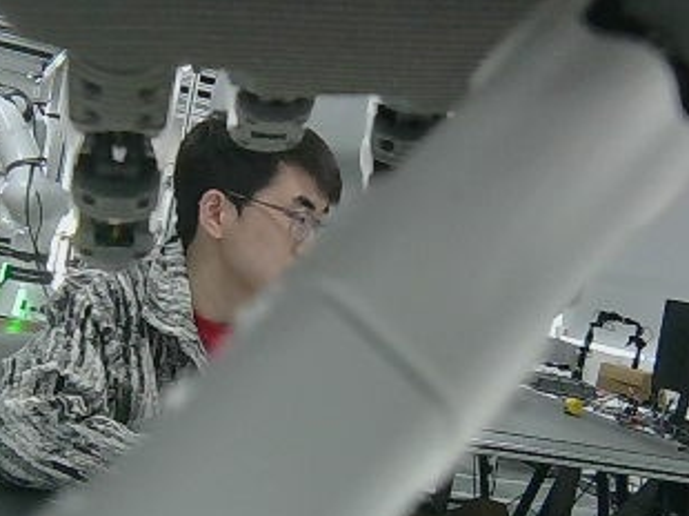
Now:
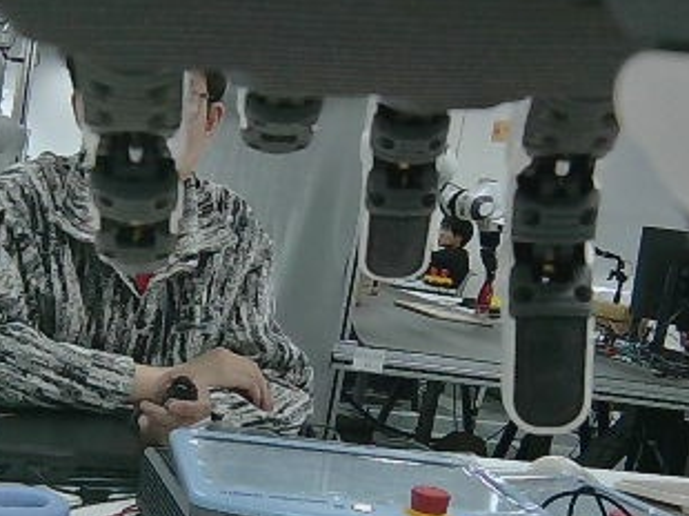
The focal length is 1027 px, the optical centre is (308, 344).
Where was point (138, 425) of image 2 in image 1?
out of view
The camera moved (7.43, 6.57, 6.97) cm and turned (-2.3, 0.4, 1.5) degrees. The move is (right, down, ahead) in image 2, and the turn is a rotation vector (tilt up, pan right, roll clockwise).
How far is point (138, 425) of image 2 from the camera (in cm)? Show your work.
Match in image 1: out of view, so can't triangulate
Depth by eye ≈ 113.1 cm
